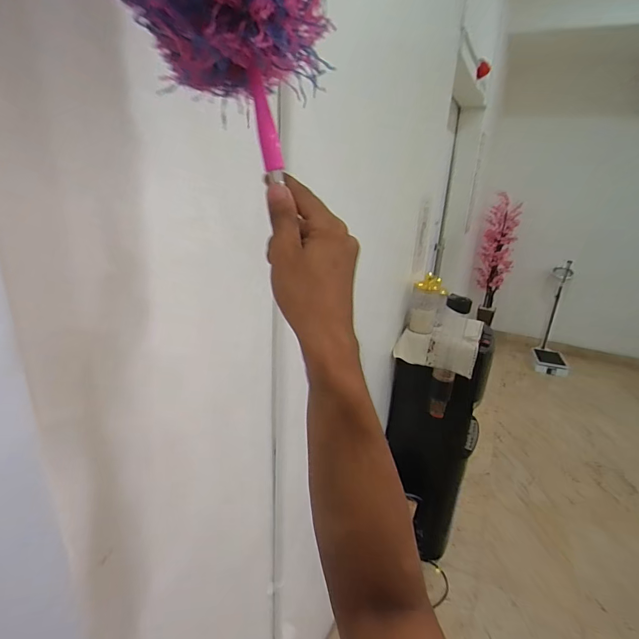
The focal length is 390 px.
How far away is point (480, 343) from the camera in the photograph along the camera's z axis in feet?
4.83

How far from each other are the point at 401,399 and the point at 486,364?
13.88 inches

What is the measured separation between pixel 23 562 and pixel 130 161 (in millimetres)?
341

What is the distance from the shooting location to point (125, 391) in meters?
0.42

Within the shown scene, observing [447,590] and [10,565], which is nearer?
[10,565]

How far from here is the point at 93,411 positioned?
15.04 inches

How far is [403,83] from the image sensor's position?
1.13 meters

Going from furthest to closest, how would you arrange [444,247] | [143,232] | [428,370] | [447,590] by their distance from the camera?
[444,247] → [447,590] → [428,370] → [143,232]

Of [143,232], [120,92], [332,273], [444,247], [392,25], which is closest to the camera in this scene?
[332,273]

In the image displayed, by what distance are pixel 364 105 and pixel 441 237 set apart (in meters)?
1.79

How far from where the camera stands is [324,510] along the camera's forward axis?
0.979 feet

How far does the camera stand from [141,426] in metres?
0.45

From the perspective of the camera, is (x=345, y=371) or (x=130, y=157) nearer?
(x=345, y=371)

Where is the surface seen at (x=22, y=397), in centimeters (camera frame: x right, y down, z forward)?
(-21.4, 5.6, 27.8)

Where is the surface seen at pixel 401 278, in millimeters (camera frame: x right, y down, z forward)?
(310, -155, 1455)

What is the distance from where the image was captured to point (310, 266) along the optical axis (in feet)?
0.85

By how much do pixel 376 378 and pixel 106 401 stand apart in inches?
48.68

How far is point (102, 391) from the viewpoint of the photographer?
0.39 metres

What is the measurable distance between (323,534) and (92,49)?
426 millimetres

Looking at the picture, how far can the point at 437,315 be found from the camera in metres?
1.50

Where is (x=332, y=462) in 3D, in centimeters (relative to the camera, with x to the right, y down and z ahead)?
(1.0, 10.7, 28.9)

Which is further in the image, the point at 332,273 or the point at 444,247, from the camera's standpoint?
the point at 444,247

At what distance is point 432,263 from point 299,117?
6.305 ft
